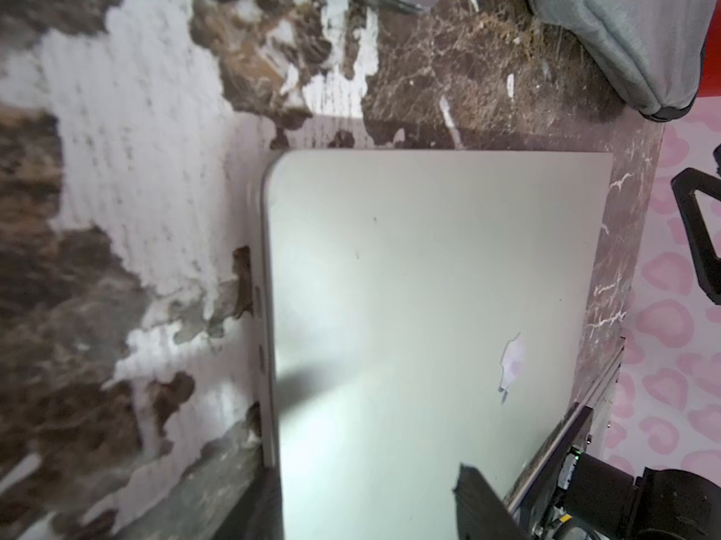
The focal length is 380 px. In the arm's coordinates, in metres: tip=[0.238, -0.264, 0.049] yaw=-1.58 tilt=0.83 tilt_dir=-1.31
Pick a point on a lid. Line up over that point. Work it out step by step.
Lid: at (425, 314)
Going straight down, the gripper lands at: (310, 439)
Error right in the image ≈ 0.053 m
Error up in the image ≈ 0.021 m
Image right, in the arm's axes = (cos(yaw), sin(yaw)) = (cos(-1.58), sin(-1.58)) = (-0.009, -1.000)
Image up, in the arm's axes = (-sin(yaw), cos(yaw)) = (1.000, -0.009)
Move = error right × image right + error up × image up = 0.053 × (-0.009, -1.000) + 0.021 × (1.000, -0.009) = (0.021, -0.053) m
Target = tip + move = (0.238, -0.264) + (0.021, -0.053) = (0.259, -0.317) m
Length of the move = √(0.021² + (-0.053)²) = 0.057 m
Lined up to begin with (within 0.02 m)? 0.057 ≥ 0.02, so no
